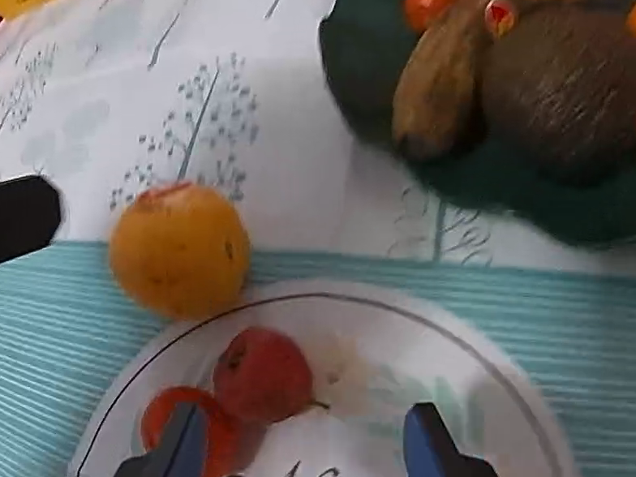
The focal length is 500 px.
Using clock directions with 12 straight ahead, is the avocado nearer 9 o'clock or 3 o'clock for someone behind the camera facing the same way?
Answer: 3 o'clock
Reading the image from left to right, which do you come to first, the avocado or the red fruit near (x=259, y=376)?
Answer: the red fruit
